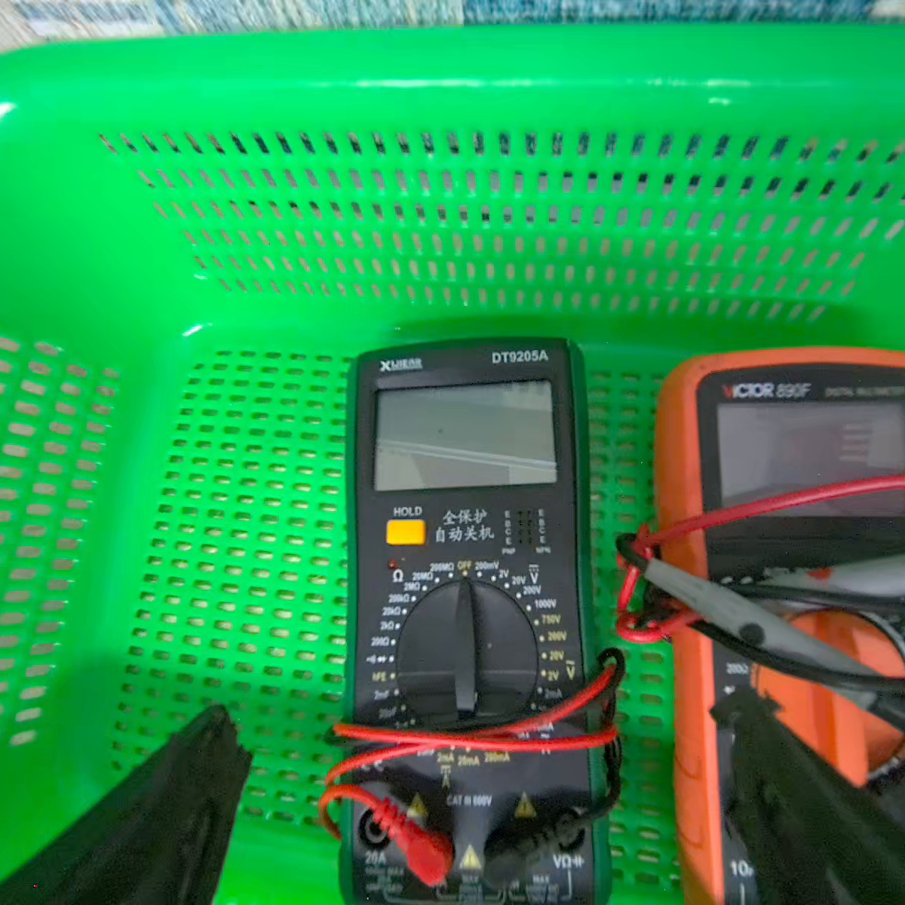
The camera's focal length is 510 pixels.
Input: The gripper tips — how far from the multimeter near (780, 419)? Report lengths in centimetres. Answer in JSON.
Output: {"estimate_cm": 12.2}
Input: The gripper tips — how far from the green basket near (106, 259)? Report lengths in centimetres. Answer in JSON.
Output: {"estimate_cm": 20.2}
